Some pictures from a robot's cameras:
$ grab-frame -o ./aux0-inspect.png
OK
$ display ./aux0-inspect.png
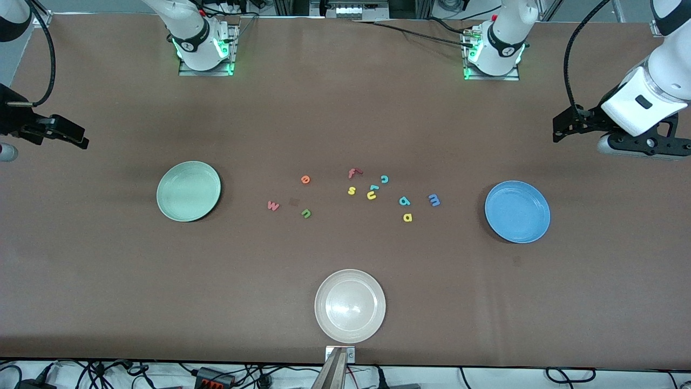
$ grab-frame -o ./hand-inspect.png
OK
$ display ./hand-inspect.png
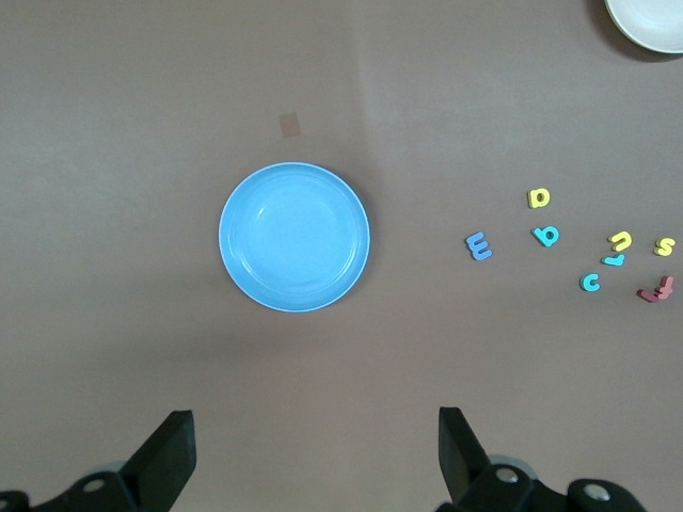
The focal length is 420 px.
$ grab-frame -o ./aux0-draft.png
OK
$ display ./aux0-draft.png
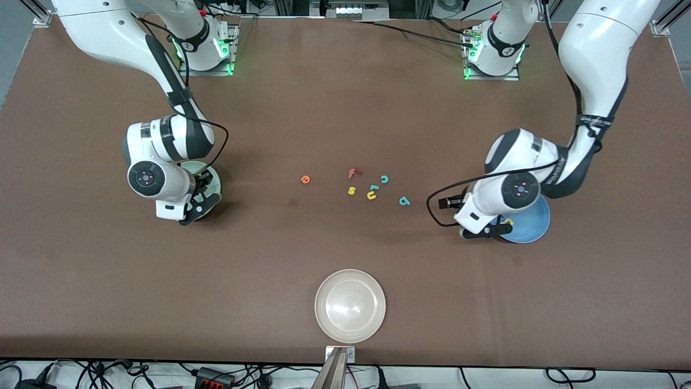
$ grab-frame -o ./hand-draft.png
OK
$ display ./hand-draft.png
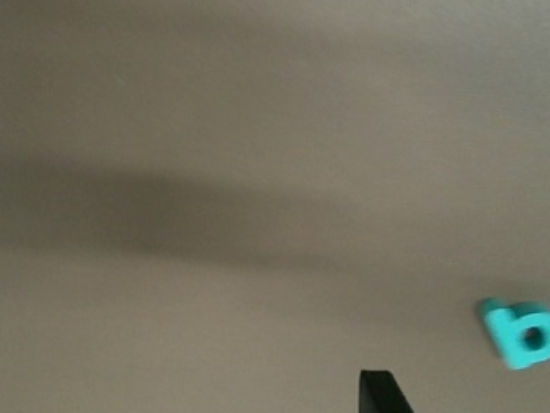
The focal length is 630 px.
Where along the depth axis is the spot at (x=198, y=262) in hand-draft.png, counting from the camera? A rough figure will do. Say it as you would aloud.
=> twenty-five centimetres
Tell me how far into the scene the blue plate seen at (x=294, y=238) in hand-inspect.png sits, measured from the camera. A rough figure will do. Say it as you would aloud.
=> fifty-six centimetres
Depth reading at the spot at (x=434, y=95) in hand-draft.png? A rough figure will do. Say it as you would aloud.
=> twenty-three centimetres
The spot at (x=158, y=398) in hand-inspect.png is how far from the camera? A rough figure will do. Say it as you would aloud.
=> sixty centimetres
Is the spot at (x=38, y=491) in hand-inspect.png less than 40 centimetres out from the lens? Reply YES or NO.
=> NO
